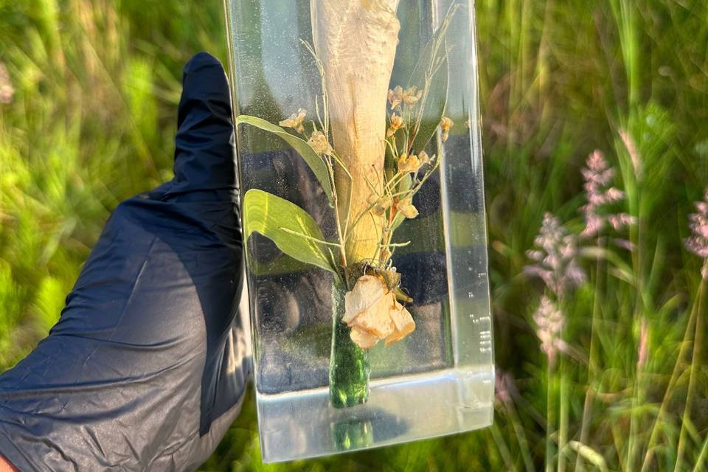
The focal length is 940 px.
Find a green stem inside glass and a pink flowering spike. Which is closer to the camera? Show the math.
Green stem inside glass: at (346, 361), depth ≈ 44.6 cm
Pink flowering spike: at (601, 198), depth ≈ 52.7 cm
Compare the depths: 44.6 < 52.7
Closer to the camera: green stem inside glass
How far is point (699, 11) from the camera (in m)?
0.579
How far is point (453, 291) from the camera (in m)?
0.466
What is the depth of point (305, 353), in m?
0.447
